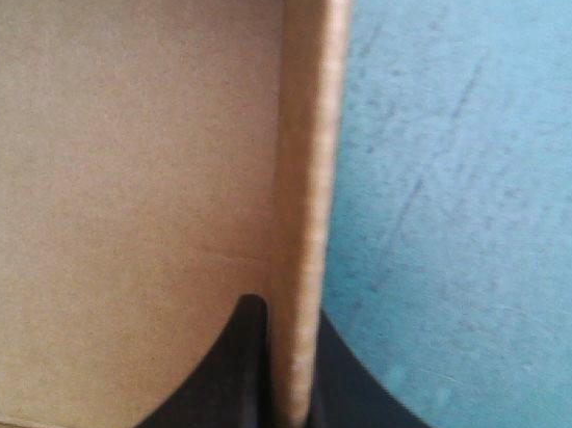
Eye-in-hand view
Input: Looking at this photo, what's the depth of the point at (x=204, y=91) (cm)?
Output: 16.8 cm.
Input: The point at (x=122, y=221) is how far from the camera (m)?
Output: 0.179 m.
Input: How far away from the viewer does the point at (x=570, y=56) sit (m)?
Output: 0.218 m.
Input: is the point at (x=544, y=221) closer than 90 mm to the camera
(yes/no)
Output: No.
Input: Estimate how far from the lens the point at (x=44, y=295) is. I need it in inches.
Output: 7.4 in.
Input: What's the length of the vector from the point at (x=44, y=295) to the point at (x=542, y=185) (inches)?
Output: 8.0 in.
